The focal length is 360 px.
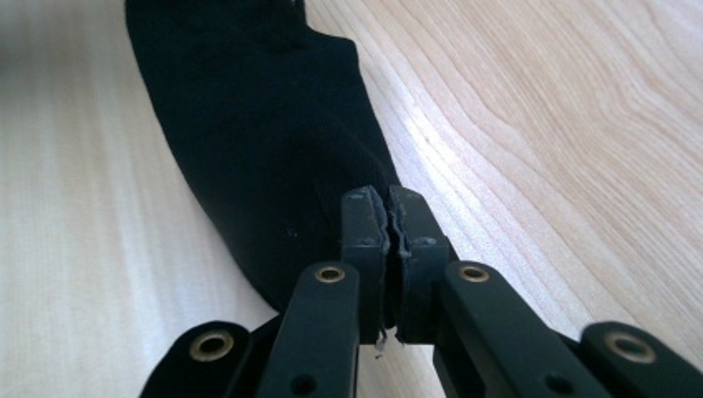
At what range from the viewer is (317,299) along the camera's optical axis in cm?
6.5

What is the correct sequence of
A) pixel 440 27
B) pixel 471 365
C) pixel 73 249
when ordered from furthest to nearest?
pixel 440 27, pixel 73 249, pixel 471 365

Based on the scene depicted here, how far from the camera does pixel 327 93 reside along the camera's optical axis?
161mm

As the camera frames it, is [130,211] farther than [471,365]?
Yes

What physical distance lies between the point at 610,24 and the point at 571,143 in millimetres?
72

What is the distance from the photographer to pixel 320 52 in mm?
170

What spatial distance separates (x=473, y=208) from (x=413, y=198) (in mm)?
60

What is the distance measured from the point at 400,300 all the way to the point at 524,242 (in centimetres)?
8.1

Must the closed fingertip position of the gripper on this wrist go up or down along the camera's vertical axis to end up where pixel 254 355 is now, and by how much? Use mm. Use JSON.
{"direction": "down", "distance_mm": 18}

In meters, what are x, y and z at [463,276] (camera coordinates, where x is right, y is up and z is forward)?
(0.022, -0.015, 0.071)

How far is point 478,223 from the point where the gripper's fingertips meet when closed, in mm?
52

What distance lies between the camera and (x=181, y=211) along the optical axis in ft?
0.53

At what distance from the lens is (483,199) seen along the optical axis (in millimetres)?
146

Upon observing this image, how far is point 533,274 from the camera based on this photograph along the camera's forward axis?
133 millimetres

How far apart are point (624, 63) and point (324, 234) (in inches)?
6.28

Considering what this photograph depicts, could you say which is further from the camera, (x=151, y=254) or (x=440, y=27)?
(x=440, y=27)

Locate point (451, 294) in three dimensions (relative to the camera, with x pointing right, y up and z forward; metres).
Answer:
(0.019, -0.018, 0.067)

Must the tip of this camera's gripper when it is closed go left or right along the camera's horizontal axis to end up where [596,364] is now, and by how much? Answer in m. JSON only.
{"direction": "right", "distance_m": 0.028}

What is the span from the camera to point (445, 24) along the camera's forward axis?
0.18 meters

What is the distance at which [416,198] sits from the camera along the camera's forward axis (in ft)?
0.31

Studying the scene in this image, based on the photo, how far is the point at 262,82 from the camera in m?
0.17

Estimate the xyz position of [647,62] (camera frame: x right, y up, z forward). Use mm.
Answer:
(134, 62, 161)

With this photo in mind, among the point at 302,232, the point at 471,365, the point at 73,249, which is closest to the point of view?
the point at 471,365

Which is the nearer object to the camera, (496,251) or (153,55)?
(496,251)

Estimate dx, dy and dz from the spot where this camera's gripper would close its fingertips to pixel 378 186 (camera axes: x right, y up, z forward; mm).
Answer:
(0, 10, 5)

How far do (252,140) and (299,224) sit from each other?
5.4 centimetres

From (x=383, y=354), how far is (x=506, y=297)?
74 millimetres
